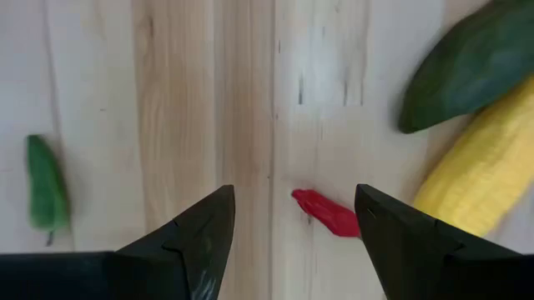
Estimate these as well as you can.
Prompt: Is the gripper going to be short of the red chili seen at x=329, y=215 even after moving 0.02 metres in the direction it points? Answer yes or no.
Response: Yes.

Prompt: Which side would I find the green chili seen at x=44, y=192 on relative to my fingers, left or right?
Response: Left.

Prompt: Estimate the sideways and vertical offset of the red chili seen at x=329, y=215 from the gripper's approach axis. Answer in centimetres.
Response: 2.4 centimetres right / 3.4 centimetres down.

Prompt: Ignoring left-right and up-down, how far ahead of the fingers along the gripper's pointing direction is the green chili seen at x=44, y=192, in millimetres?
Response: Roughly 35 millimetres.

